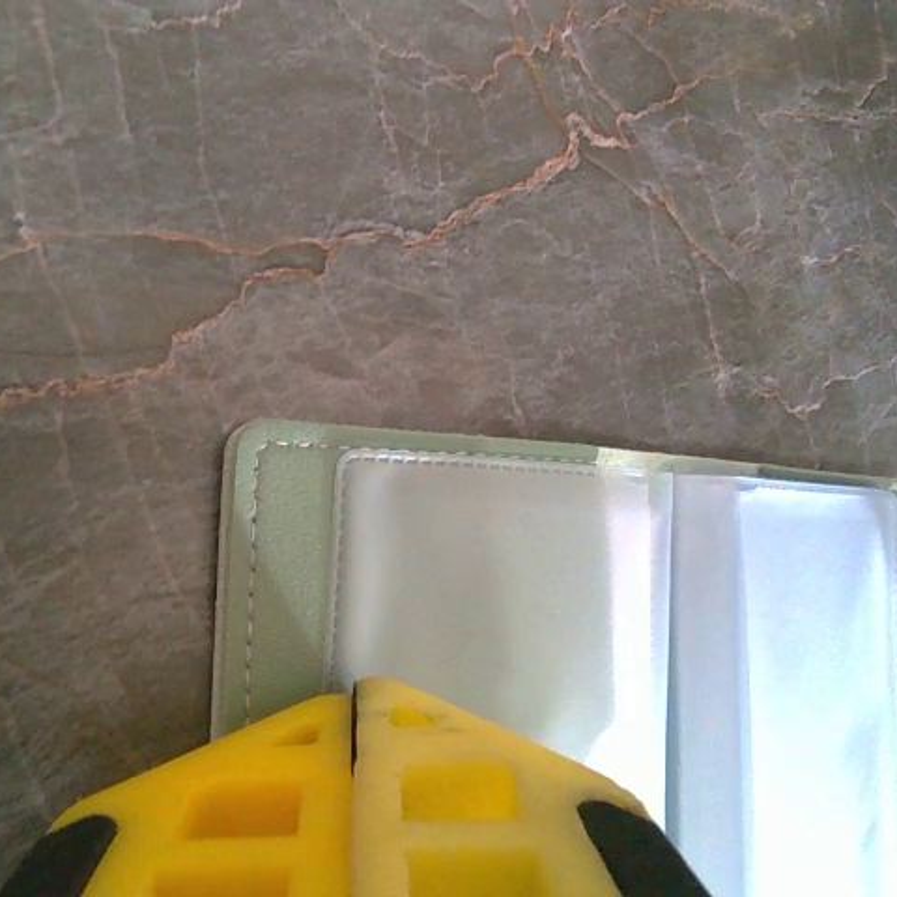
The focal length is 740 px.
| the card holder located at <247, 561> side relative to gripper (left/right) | left |
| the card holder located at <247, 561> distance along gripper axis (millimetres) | 8 |
